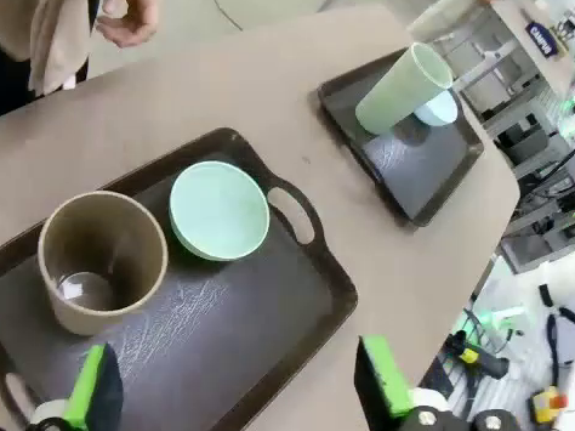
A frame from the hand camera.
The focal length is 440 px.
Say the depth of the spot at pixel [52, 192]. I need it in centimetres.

42.2 centimetres

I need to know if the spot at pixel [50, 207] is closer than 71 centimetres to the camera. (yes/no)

yes

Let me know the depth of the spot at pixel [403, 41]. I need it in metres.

0.968 metres

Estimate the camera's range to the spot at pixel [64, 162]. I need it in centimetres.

44.2 centimetres

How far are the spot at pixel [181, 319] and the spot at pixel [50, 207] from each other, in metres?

0.183 metres

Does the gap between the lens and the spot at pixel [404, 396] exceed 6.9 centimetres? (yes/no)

yes

